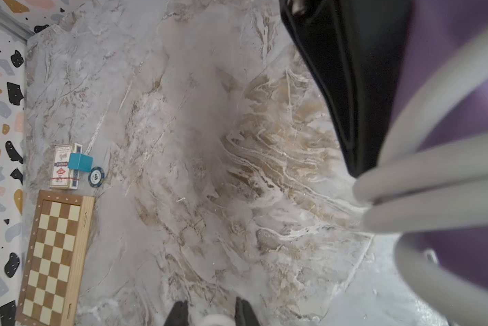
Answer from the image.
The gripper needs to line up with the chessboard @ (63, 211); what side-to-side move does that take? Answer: left by 283 mm
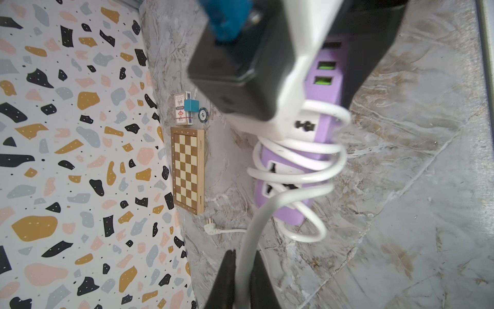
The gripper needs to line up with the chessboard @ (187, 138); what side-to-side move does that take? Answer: left by 161 mm
